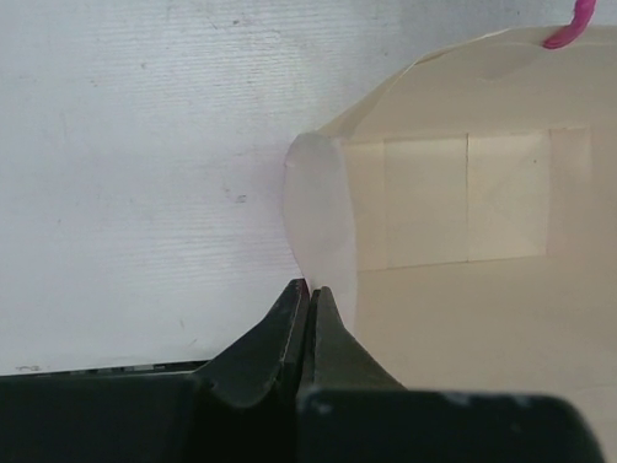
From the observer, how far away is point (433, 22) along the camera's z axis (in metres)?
0.361

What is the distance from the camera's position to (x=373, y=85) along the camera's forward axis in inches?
14.58

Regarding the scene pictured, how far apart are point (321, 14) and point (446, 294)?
23.6 centimetres

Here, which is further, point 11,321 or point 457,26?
point 11,321

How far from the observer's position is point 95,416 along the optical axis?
0.105 ft

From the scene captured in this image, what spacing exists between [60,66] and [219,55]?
0.115m

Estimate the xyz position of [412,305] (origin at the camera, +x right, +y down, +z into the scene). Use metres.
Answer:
(0.083, 0.059, 0.381)

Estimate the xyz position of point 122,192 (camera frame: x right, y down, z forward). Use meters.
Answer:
(-0.145, -0.031, 0.382)

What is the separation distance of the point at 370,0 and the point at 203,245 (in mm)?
227

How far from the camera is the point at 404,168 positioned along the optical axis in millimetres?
381

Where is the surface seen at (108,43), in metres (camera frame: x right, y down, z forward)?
(-0.145, -0.137, 0.356)

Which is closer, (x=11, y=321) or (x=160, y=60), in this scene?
(x=160, y=60)

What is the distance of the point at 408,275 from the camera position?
40.0 centimetres

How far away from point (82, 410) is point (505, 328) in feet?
1.218

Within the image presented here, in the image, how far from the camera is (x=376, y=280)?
1.305ft

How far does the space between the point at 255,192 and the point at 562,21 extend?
273mm

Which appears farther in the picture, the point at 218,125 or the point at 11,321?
the point at 11,321

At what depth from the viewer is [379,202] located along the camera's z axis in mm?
387

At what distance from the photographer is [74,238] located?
388 mm

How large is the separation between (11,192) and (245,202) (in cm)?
17.9

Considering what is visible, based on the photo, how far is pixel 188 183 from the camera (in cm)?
38.2
